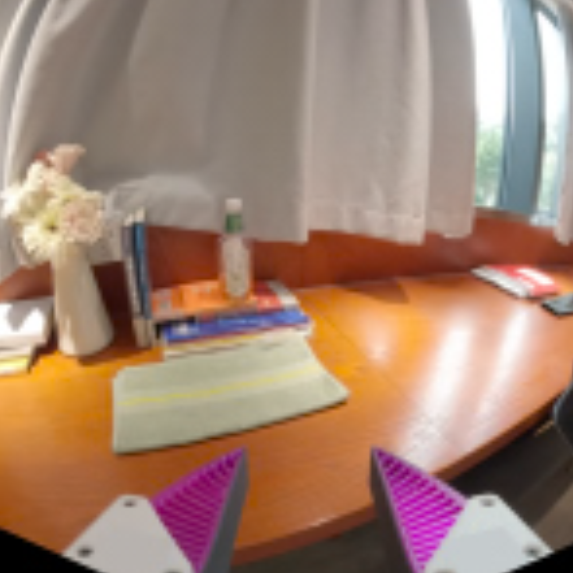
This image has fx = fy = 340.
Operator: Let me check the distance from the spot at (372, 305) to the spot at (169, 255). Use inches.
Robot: 19.4 in
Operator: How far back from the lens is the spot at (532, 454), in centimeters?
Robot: 52.1 cm
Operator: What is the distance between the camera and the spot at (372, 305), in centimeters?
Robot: 80.7 cm
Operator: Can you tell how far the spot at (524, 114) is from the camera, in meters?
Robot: 1.012 m
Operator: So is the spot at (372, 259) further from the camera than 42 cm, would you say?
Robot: yes
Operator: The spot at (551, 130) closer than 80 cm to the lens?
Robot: no
